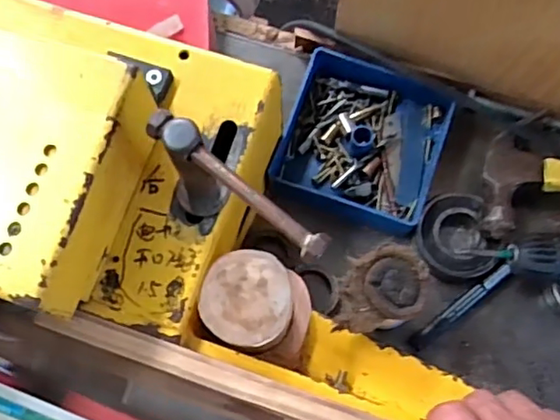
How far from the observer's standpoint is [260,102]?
0.435 metres

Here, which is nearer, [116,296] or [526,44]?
[116,296]

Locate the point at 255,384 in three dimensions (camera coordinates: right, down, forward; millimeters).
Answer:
(-16, 111, 376)

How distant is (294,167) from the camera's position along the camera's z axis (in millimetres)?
567

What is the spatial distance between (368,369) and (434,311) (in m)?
0.092

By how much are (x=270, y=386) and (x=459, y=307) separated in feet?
0.710

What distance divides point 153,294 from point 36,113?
0.133 metres

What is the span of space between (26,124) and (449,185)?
38.5cm

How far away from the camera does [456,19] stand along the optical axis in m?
0.512

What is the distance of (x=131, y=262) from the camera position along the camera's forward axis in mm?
399

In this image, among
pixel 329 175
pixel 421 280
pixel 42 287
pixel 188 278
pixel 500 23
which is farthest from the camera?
pixel 329 175

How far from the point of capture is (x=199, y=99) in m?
0.436

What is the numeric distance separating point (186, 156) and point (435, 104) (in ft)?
1.058

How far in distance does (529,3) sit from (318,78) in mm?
196

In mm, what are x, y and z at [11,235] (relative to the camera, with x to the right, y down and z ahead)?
(-146, 14, 325)

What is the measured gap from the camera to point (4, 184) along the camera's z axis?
33.4 centimetres

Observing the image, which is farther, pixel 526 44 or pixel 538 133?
pixel 538 133

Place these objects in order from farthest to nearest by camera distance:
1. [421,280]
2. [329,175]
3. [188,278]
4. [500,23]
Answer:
[329,175] > [500,23] > [421,280] > [188,278]

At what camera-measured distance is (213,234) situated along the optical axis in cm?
40.8

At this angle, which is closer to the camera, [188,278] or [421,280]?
[188,278]

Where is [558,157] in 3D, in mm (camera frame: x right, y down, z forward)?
(258, -48, 569)

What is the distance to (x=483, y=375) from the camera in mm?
511

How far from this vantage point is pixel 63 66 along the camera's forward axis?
359mm
